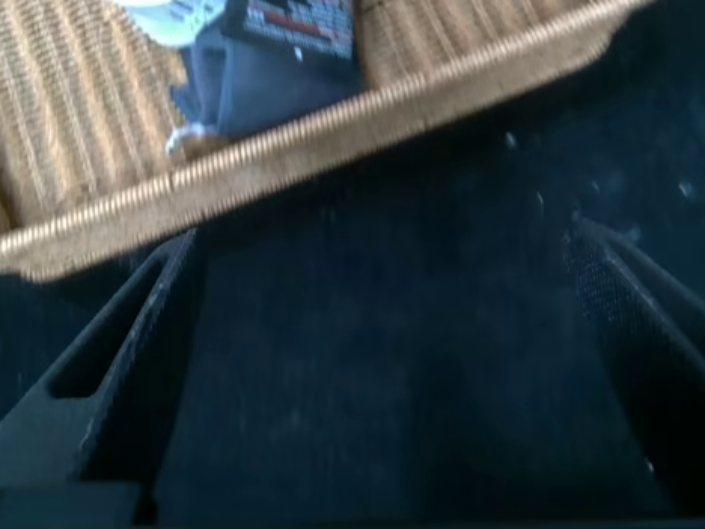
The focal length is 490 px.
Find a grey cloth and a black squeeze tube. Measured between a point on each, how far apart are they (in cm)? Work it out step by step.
Grey cloth: at (252, 89), depth ≈ 26.2 cm
Black squeeze tube: at (321, 47), depth ≈ 27.2 cm
Gap across the image ≈ 4.6 cm
Depth gap = 27.2 − 26.2 = 1.0 cm
Total distance = √(gap across the image² + depth gap²) = √(4.6² + 1.0²) = 4.7 cm
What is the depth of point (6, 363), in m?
0.292
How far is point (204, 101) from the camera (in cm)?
26.5
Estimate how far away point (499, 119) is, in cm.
29.5
